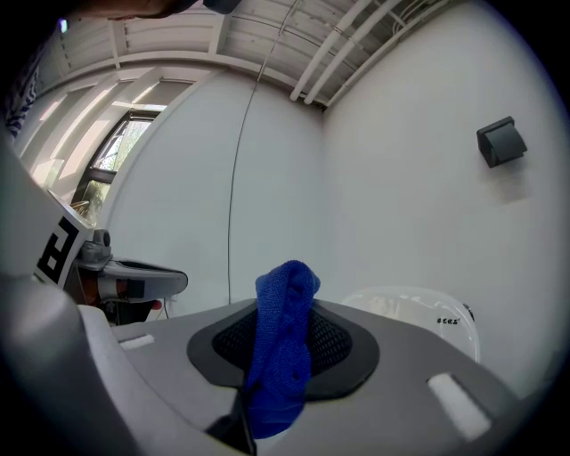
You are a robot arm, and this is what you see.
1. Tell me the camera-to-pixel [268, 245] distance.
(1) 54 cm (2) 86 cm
(2) 86 cm
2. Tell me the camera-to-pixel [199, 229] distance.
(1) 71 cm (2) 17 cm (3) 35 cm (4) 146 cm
(1) 71 cm
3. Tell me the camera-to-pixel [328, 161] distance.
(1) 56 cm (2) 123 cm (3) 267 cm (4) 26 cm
(2) 123 cm
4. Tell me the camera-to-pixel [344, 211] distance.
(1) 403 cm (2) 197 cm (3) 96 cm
(3) 96 cm
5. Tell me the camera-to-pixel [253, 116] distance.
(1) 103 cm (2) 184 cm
(1) 103 cm
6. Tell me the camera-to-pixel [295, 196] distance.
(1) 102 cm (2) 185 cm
(1) 102 cm
